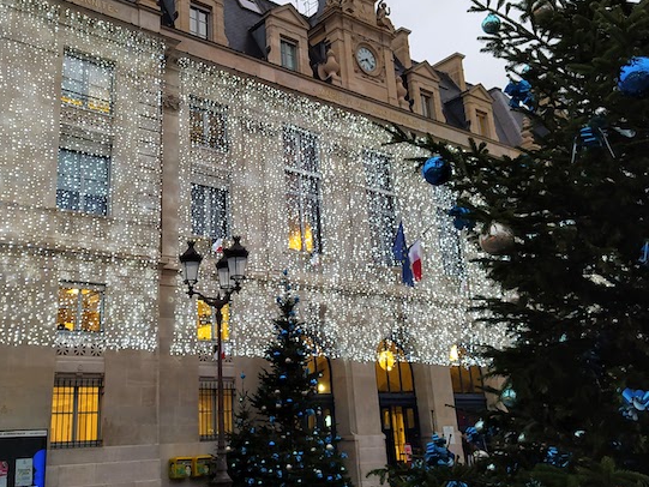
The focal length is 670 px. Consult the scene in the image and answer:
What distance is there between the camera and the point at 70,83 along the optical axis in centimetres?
1940

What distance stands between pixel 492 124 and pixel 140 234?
2370 centimetres

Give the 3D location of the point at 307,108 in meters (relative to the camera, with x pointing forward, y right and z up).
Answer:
(25.96, -0.66, 5.30)

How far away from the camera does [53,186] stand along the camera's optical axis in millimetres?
18157

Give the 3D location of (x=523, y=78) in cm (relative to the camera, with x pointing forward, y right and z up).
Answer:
(675, 197, 165)

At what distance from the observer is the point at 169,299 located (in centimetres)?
2008

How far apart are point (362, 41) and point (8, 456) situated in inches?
847

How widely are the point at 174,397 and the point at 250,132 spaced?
9731 mm

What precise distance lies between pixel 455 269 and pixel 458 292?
1017 millimetres

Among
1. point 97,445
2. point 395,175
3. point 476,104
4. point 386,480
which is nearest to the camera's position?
point 386,480

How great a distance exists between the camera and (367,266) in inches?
1028

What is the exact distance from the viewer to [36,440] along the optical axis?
15804mm

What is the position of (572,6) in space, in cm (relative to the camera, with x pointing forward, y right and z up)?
(661, 241, 231)

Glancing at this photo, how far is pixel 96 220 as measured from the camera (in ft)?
61.6

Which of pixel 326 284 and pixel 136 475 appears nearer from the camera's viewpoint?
pixel 136 475

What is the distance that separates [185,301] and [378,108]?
1298cm

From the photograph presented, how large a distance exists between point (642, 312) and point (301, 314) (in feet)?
59.0

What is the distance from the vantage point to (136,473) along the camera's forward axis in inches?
705

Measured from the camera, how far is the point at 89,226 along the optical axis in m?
18.6

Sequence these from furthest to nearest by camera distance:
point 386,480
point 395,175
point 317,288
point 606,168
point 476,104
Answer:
1. point 476,104
2. point 395,175
3. point 317,288
4. point 386,480
5. point 606,168

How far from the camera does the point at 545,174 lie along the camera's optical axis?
5.92m

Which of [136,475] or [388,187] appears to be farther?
[388,187]

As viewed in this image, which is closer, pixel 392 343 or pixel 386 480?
pixel 386 480
